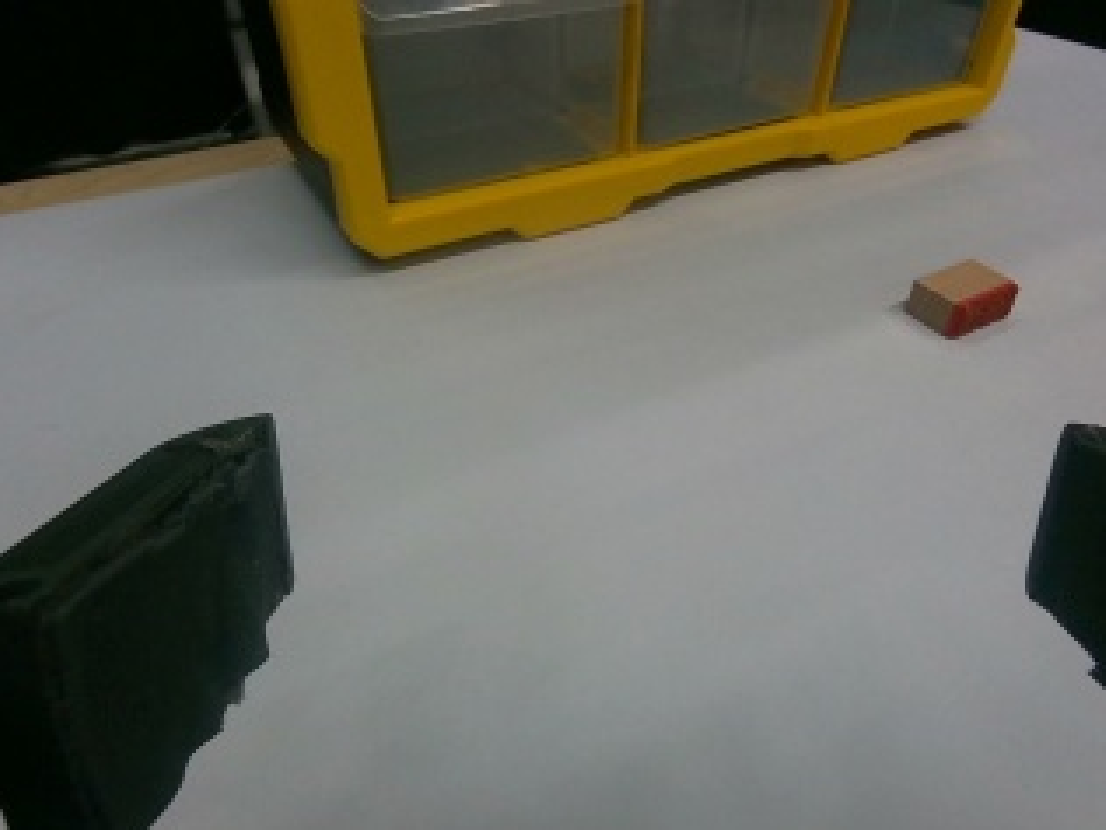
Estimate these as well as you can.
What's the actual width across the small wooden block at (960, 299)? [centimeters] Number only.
3.7
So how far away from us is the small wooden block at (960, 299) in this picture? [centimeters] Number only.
28.9
